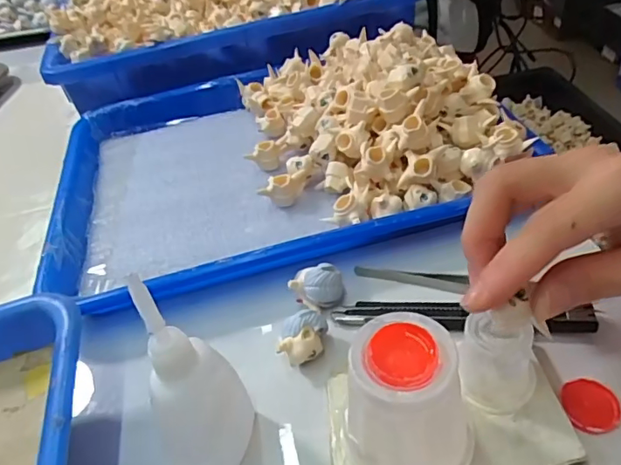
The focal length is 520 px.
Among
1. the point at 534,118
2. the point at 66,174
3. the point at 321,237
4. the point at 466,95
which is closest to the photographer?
the point at 321,237

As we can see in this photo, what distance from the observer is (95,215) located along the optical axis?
15.41 inches

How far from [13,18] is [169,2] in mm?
286

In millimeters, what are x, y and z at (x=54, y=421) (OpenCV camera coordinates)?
(-101, 75, 209)

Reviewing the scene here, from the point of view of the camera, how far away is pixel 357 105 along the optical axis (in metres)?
0.35

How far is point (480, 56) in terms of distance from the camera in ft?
3.65

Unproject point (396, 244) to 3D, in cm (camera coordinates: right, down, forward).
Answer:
(5.5, 0.8, 33.0)

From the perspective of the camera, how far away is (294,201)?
369mm

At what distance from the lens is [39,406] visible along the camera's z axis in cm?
24.9

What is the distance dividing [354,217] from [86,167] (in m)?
0.24

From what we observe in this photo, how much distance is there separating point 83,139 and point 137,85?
0.07 m

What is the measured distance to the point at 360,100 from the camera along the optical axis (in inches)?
13.73

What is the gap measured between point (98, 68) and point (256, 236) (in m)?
0.24

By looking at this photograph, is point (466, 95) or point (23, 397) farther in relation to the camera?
point (466, 95)

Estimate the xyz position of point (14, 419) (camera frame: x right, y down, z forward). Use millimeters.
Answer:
(-137, 87, 246)

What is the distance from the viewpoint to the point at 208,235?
13.99 inches

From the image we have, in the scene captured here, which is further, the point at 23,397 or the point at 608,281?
the point at 23,397

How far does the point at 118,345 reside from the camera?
0.30 meters

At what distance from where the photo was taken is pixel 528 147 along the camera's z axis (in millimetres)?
323

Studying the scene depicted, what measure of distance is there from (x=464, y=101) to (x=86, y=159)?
30.4 cm

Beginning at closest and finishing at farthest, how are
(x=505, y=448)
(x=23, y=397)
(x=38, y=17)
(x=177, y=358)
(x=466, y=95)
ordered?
(x=177, y=358) < (x=505, y=448) < (x=23, y=397) < (x=466, y=95) < (x=38, y=17)

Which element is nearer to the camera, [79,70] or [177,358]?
[177,358]

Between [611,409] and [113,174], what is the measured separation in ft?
1.23
